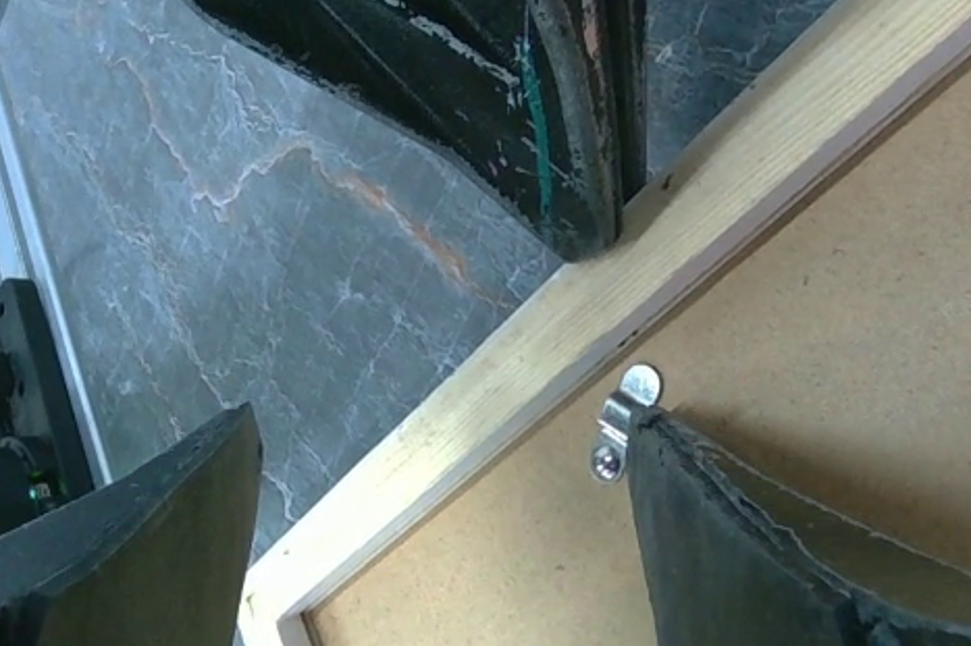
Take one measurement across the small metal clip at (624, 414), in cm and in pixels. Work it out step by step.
Physical size ~ 2.2 cm
Opposite edges: (596, 475), (648, 366)
Size in the image = sqrt((648 - 596)**2 + (475 - 366)**2) = 121 px
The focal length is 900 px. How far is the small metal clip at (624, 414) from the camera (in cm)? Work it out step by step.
Distance from the camera = focal length * physical size / size in the image = 900 * 2.2 / 121 = 16.4 cm
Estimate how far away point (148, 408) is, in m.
0.296
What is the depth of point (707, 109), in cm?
15.8
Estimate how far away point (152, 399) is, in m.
0.295
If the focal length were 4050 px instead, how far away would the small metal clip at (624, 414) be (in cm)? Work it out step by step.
Distance from the camera = focal length * physical size / size in the image = 4050 * 2.2 / 121 = 73.6 cm
